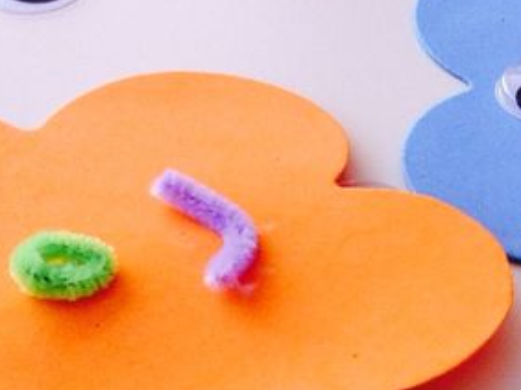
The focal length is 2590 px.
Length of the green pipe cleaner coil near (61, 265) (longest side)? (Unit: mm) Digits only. 23
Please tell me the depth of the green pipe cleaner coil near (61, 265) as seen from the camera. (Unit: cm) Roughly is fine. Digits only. 56
